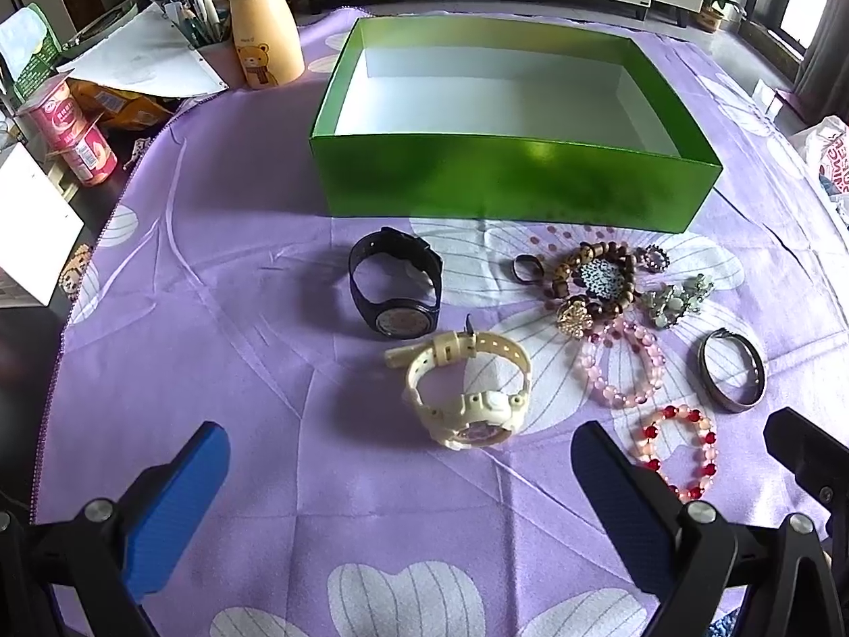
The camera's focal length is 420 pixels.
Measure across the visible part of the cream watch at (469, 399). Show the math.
Actual size ≈ 6.2 cm
Edges: (448, 332), (485, 446)
Size in the image = sqrt((485 - 448)^2 + (446 - 332)^2) = 120 px
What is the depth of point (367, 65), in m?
0.373
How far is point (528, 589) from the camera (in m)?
0.164
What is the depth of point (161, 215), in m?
0.309
